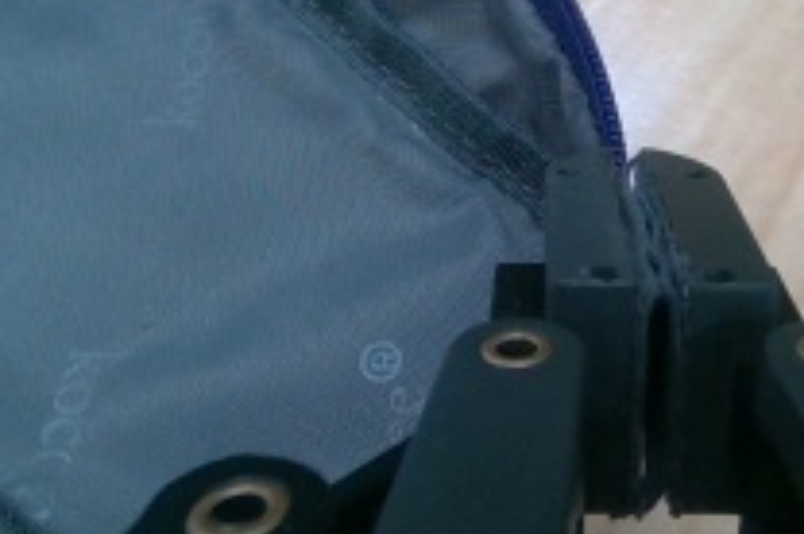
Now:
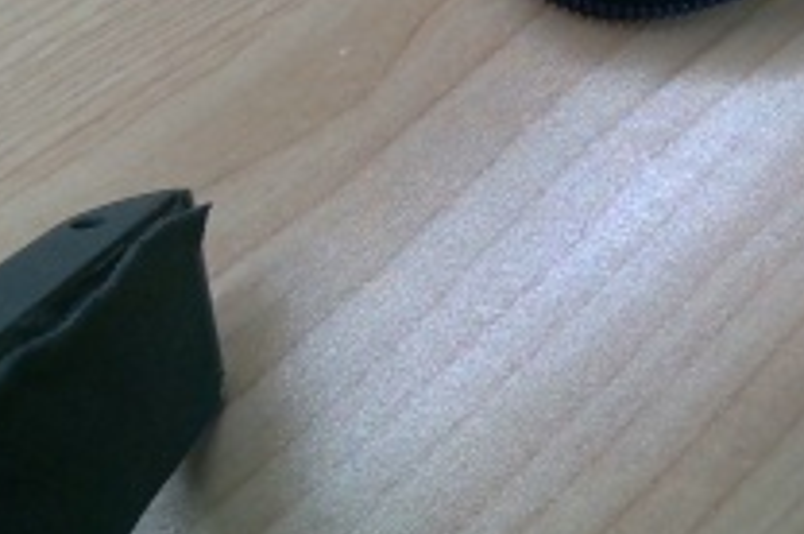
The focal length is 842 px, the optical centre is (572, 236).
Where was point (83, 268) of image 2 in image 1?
on the gripper
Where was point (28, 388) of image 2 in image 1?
on the gripper
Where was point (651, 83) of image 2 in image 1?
out of view
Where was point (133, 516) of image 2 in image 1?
on the gripper
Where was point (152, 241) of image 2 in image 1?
on the gripper
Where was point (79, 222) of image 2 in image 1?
on the gripper
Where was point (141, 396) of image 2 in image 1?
on the gripper
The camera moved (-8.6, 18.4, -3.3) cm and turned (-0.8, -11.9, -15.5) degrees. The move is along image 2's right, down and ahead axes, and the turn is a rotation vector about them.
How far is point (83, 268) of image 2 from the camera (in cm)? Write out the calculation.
Match in image 1: it moves with the camera, so can't triangulate
Depth by eye ≈ 6.7 cm
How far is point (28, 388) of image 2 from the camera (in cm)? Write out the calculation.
Match in image 1: it moves with the camera, so can't triangulate
Depth by eye ≈ 5.9 cm
